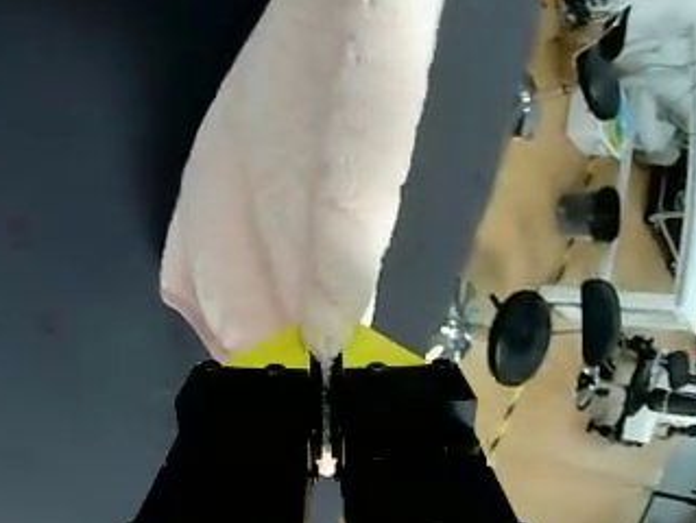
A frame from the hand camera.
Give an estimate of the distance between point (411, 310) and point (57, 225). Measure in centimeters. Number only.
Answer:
39.4
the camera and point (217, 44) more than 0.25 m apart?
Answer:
yes
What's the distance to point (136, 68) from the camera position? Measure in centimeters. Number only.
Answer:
36.1
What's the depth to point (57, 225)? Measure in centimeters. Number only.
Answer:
33.8
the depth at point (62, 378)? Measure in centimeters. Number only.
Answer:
34.8
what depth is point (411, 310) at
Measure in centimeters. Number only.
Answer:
55.0
